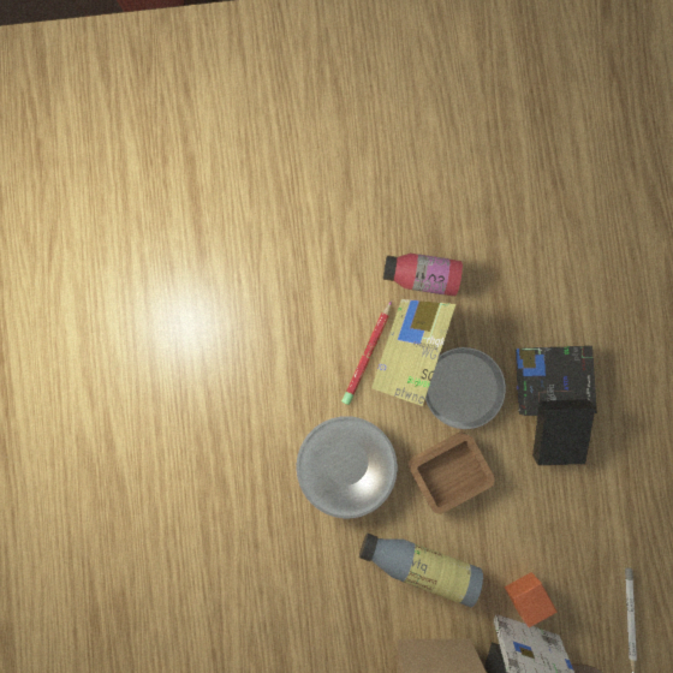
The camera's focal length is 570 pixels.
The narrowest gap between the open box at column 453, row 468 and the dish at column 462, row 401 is 0.2 inches.
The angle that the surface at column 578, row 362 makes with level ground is 0 deg.
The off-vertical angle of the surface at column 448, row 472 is 90 deg.
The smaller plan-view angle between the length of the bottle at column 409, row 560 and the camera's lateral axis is 20 deg.
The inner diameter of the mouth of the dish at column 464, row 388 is 3.7 inches.
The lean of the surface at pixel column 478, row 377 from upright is 90 deg.
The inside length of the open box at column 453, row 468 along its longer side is 2.7 inches.
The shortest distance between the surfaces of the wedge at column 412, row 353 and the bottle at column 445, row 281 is 0.5 inches.
